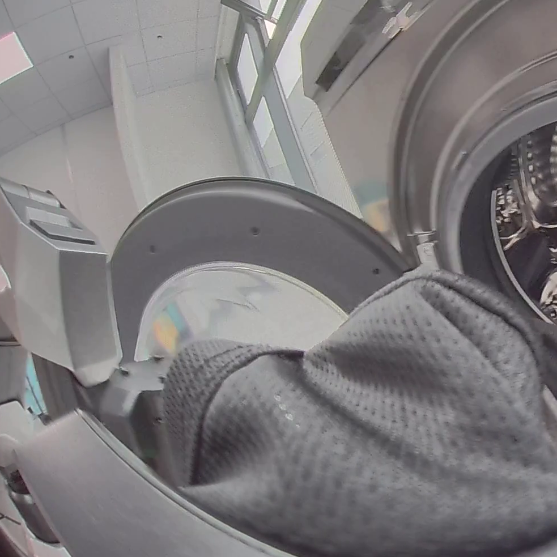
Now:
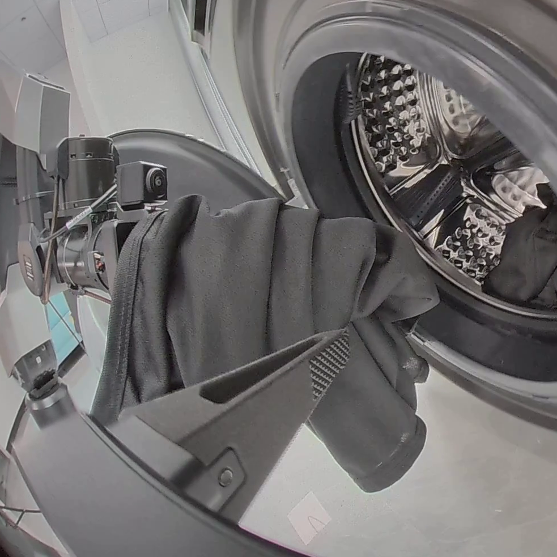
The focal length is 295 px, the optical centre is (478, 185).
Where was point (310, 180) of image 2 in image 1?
[462, 243]
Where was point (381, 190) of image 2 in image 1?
[505, 256]
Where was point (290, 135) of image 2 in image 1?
[464, 194]
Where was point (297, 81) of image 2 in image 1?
[514, 137]
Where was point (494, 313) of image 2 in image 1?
out of view
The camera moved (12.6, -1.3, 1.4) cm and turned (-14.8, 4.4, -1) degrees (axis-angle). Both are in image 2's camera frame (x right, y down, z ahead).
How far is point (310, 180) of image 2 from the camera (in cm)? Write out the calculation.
Same point in image 1: (462, 243)
Lens distortion: too large to triangulate
Depth ≈ 26.3 cm
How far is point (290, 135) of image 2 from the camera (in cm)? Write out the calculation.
Same point in image 1: (464, 194)
Lens distortion: too large to triangulate
Depth ≈ 21.7 cm
